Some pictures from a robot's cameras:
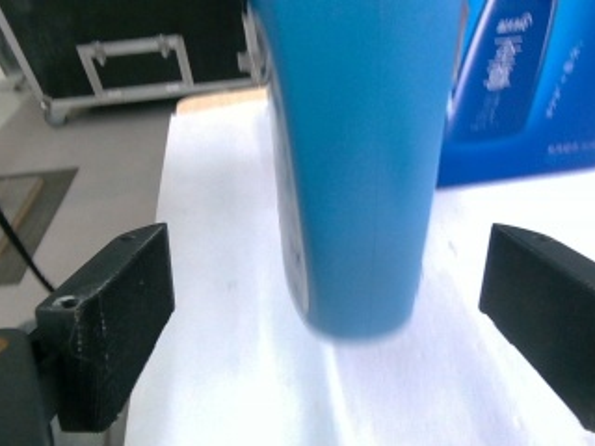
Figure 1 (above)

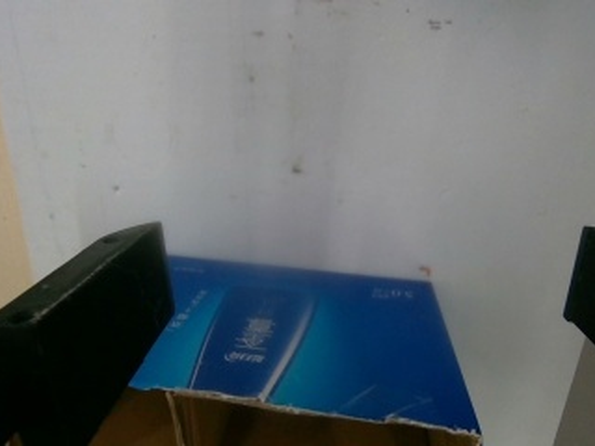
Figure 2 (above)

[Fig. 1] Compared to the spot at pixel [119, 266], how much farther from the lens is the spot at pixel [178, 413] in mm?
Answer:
Around 137mm deeper.
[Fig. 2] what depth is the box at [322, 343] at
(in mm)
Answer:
Looks like 245mm.
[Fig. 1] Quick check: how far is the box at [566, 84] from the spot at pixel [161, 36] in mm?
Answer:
Just about 1838mm.
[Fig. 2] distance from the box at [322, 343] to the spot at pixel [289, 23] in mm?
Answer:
222mm
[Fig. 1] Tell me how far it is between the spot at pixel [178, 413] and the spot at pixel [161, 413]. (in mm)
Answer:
It's about 10mm.
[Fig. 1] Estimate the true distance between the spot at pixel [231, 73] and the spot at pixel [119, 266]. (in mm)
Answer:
About 2001mm, straight-line.
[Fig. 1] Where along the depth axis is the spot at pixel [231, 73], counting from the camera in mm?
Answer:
Roughly 1920mm from the viewpoint.
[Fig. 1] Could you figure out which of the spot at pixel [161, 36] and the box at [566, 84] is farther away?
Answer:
The spot at pixel [161, 36] is further.
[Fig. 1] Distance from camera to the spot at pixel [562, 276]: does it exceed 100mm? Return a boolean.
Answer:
False
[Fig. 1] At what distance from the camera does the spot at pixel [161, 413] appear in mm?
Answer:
I'd estimate 214mm.
